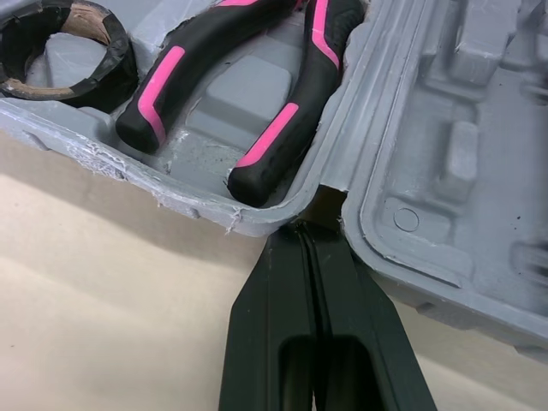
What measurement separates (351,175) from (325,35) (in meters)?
0.058

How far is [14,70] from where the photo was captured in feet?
0.351

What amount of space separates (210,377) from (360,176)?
0.207ft

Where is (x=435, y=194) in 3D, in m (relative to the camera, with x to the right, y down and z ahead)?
(0.048, -0.003, 0.098)

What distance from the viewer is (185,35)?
10.8cm

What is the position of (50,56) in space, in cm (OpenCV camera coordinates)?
(-7.3, -4.9, 11.0)

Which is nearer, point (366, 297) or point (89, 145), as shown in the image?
point (366, 297)

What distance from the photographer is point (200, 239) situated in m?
0.097

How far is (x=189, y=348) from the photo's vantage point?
3.34 inches

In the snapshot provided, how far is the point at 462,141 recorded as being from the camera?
4.14 inches

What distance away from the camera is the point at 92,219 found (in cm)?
9.9

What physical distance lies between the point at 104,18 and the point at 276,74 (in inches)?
2.42

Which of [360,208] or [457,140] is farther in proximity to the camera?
[457,140]

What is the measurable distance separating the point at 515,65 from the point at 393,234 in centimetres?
10.1

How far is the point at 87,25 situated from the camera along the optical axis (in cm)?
11.7

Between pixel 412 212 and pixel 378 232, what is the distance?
23mm

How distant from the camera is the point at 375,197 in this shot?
0.280 ft

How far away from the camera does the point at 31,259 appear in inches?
3.65

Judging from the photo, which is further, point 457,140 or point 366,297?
point 457,140

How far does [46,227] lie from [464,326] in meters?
0.117

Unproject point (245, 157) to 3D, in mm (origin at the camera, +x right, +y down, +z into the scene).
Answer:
(-7, -13, 92)
